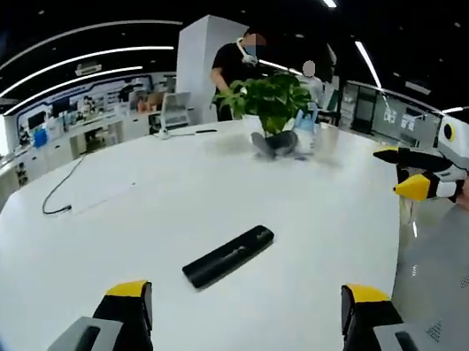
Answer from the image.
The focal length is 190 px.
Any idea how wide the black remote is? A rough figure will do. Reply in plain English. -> The black remote: about 4 centimetres.
